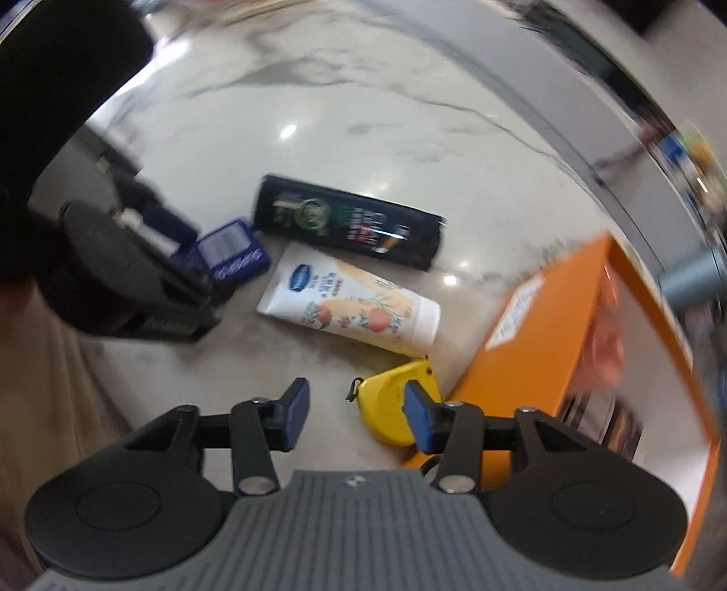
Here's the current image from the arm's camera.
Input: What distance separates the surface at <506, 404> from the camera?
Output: 154 millimeters
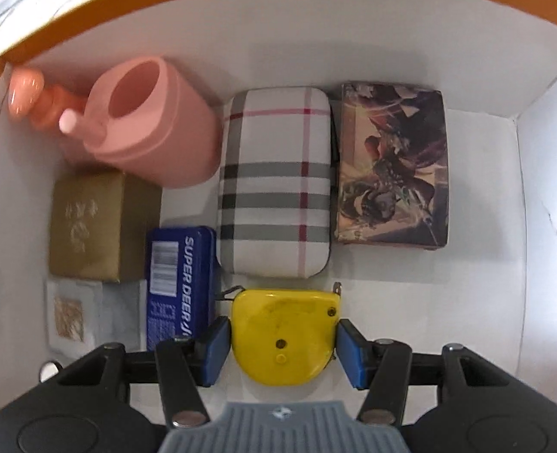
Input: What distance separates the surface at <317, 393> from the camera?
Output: 160 millimeters
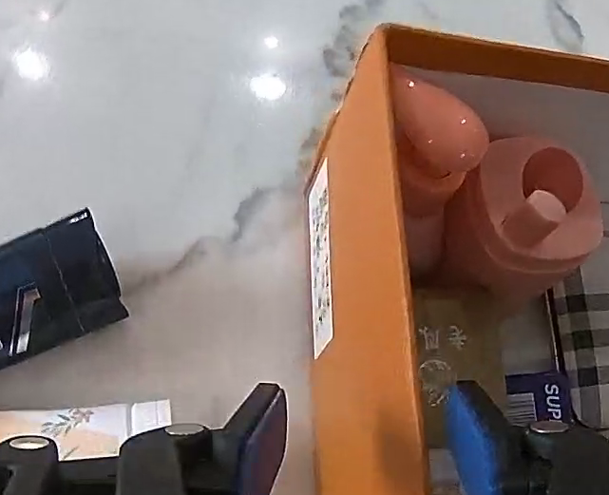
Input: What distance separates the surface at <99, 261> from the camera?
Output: 240 millimeters
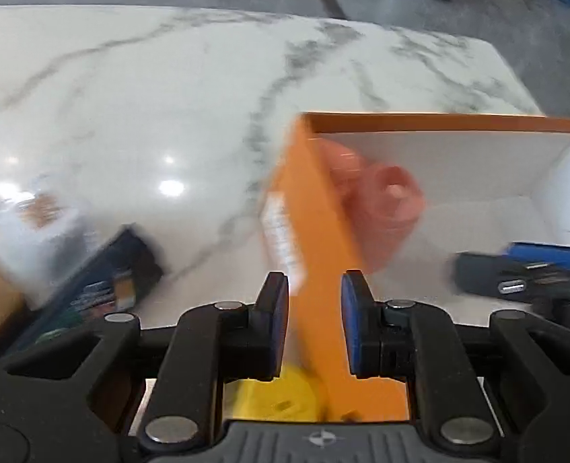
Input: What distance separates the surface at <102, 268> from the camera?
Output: 291 millimeters
